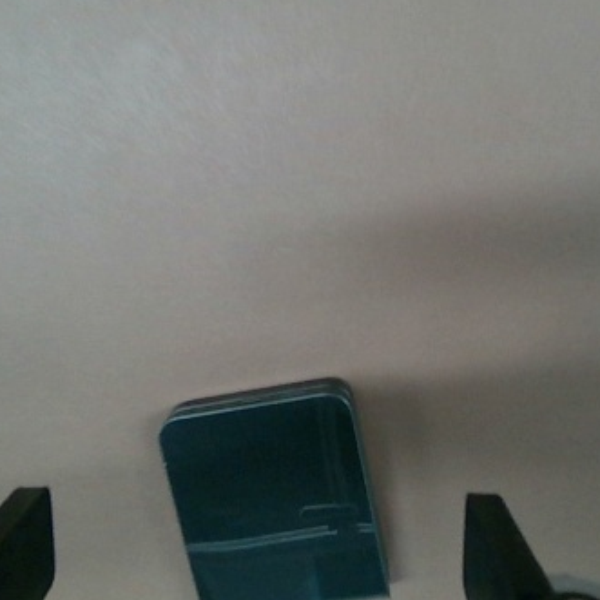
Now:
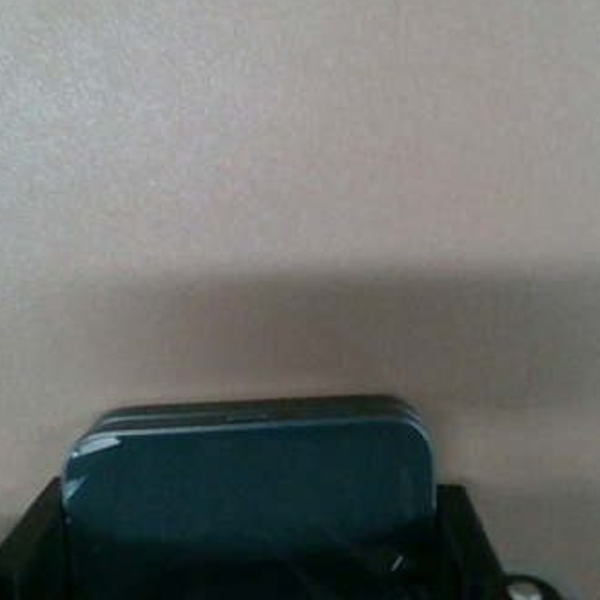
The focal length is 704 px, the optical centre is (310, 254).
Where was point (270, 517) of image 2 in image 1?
[258, 447]
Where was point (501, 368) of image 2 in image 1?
[388, 353]
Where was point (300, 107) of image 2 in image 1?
[250, 218]
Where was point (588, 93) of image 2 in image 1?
[420, 186]
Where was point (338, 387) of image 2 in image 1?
[294, 371]
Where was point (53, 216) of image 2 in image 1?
[125, 294]
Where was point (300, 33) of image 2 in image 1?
[245, 175]
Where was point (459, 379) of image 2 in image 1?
[364, 361]
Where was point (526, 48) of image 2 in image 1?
[379, 165]
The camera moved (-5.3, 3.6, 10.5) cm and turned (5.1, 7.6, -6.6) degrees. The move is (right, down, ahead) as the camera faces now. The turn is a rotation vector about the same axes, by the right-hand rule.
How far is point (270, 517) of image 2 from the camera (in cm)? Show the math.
Match in image 1: (258, 447)
Lens distortion: small
Without the rotation = (258, 447) rotated by (-5.1, -7.6, 6.6) degrees = (133, 508)
Shift in x = 133 - 270 = -137 px
Pixels from centre = 133 - 310 = -177 px
Depth = (focal length · move right - pixels from centre · move ahead) / shift = (704 · (-5.3) - (-177) · 10.5) / (-137) = (-3731.2 - (-1858.5)) / (-137) = -1872.7 / (-137) = 13.7 cm
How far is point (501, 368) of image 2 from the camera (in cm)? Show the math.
Match in image 1: (388, 353)
Lens distortion: small
Without the rotation = (388, 353) rotated by (-5.1, -7.6, 6.6) degrees = (279, 420)
Shift in x = 279 - 501 = -222 px
Pixels from centre = 279 - 310 = -31 px
Depth = (focal length · move right - pixels from centre · move ahead) / shift = (704 · (-5.3) - (-31) · 10.5) / (-222) = (-3731.2 - (-325.5)) / (-222) = -3405.7 / (-222) = 15.3 cm
